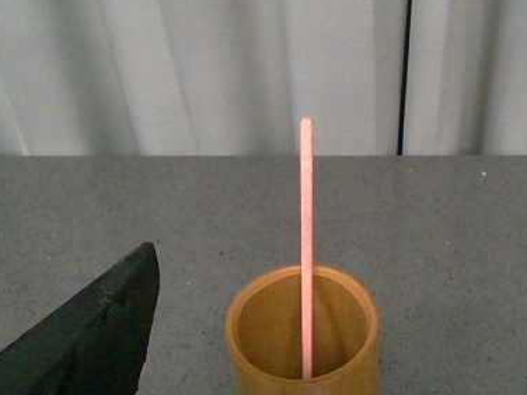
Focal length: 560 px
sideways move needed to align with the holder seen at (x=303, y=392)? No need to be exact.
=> Left 21 millimeters.
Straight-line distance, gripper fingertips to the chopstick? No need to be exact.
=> 215 millimeters.
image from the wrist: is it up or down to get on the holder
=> Down.
